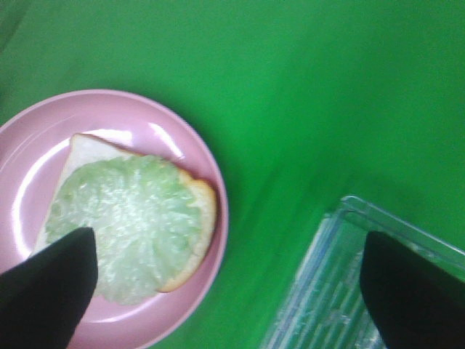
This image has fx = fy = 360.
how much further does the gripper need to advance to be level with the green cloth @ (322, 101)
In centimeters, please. 23.2 cm ahead.
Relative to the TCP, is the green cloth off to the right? yes
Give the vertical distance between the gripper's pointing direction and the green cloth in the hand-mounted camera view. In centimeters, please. Roughly 0.4 cm up.
